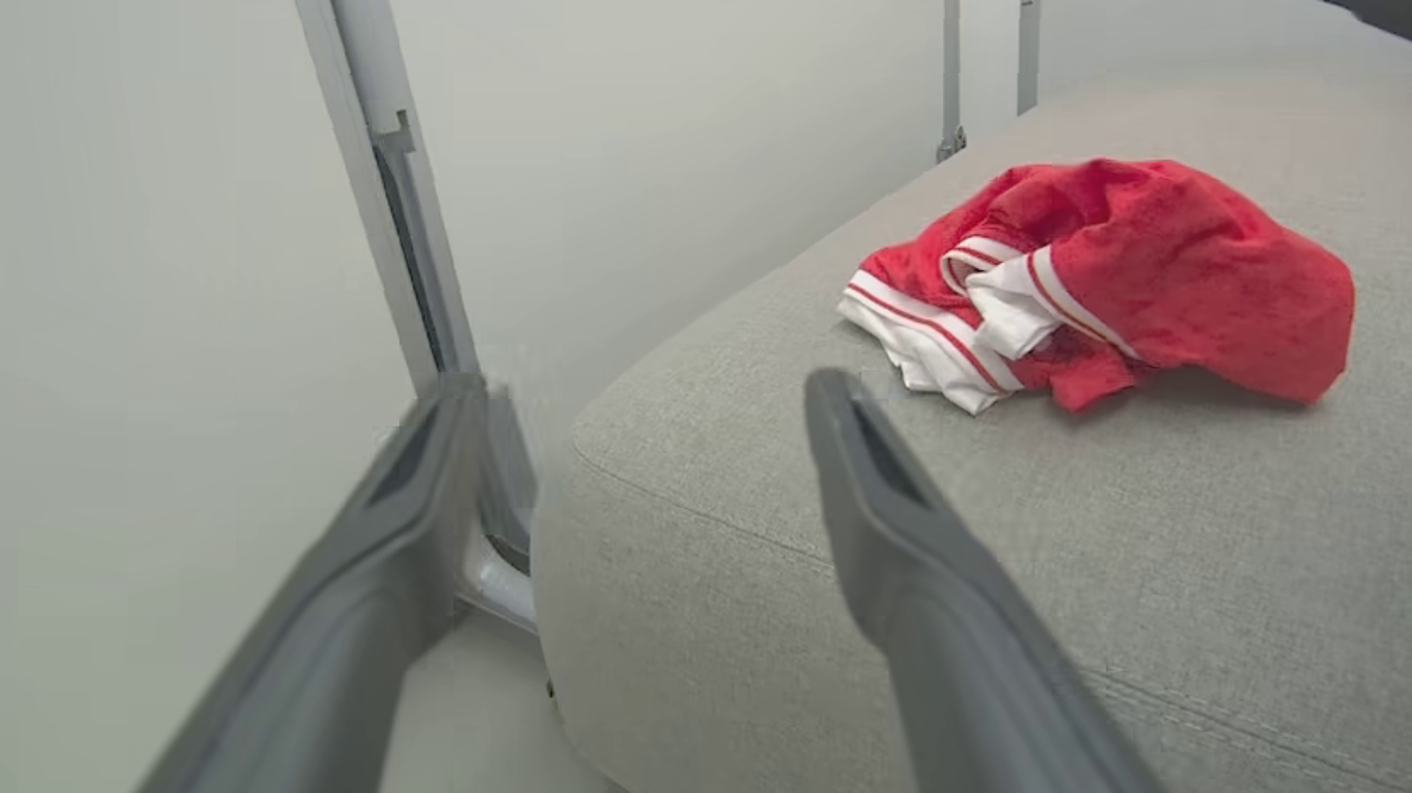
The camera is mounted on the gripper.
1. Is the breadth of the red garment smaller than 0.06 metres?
No.
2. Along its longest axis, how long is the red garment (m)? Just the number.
0.24
